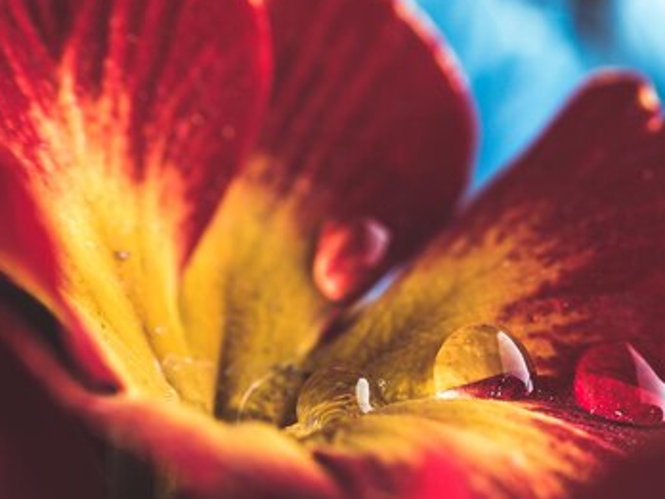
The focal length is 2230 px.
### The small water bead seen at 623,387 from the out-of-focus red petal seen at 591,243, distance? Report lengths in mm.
5 millimetres

